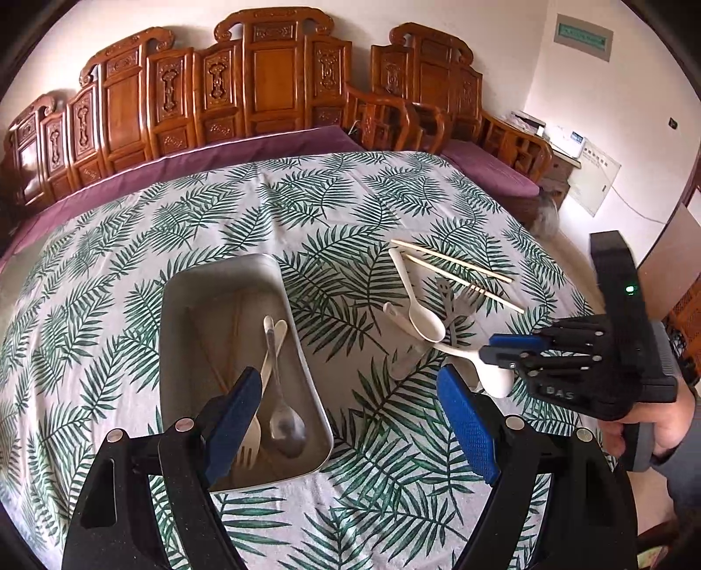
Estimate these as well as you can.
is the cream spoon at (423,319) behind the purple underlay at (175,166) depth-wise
No.
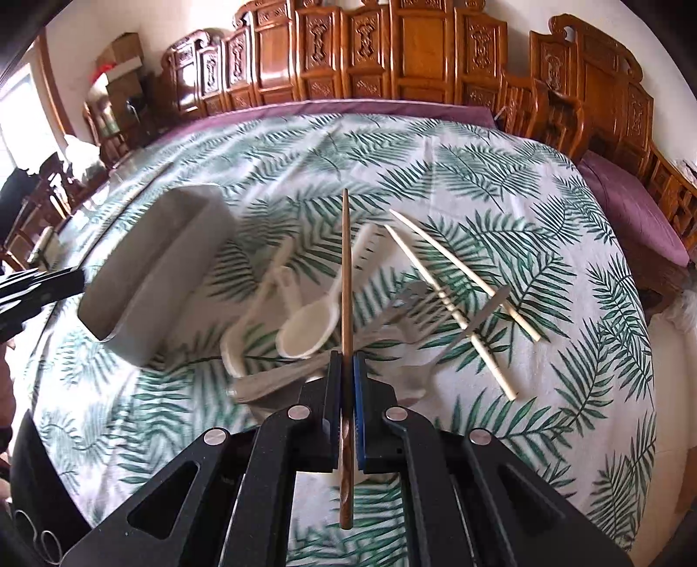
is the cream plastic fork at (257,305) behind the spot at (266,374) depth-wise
Yes.
